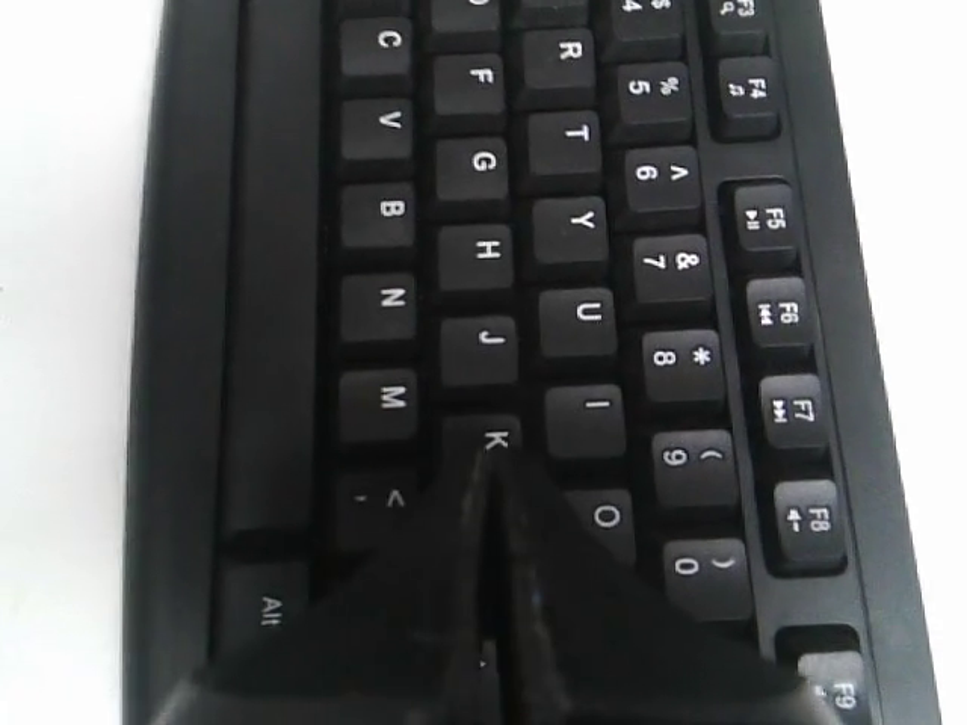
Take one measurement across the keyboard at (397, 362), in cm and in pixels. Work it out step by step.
Physical size ≈ 14.4 cm
Endpoints: (135, 362), (878, 362)
Size in the image = 878 - 135 = 743 px
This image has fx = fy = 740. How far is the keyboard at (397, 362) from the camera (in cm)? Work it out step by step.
Distance = focal length * physical size / size in the image = 740 * 14.4 / 743 = 14.3 cm
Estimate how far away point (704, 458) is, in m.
0.136
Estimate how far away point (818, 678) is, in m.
0.128
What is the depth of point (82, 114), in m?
0.175
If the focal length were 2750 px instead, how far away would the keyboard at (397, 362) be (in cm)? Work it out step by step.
Distance = focal length * physical size / size in the image = 2750 * 14.4 / 743 = 53.3 cm
